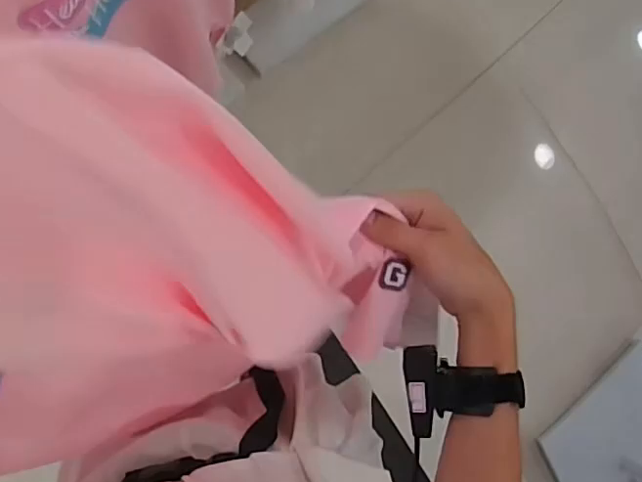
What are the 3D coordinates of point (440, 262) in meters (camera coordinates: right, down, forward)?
(0.086, 0.014, 0.420)

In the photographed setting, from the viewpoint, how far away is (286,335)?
1.191 ft

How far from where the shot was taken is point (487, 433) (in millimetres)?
421

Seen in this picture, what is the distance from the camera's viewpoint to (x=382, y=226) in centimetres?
43.3

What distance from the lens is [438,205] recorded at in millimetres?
444

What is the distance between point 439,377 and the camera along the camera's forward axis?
455mm

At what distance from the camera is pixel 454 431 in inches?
17.43

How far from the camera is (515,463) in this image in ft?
1.365

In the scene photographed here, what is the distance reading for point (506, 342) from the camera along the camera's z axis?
42.8 centimetres

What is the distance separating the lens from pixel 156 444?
0.434 meters

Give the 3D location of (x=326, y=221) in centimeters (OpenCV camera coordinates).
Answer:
(0.4, -1.3, 40.9)

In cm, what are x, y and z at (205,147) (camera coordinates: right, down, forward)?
(-5.1, -4.2, 26.4)
